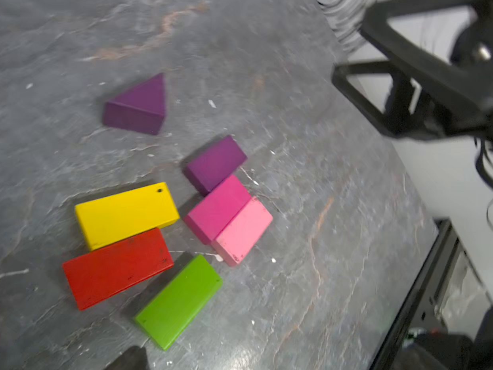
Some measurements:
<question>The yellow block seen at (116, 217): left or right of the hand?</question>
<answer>Left</answer>
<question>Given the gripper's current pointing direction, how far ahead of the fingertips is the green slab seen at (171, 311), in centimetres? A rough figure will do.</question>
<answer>7 centimetres</answer>
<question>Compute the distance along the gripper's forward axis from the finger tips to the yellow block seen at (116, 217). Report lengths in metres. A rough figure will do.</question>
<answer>0.10 metres</answer>
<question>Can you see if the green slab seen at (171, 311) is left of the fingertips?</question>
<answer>Yes</answer>
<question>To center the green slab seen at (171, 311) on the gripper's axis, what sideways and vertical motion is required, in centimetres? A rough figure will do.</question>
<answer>Left 7 centimetres / down 6 centimetres</answer>
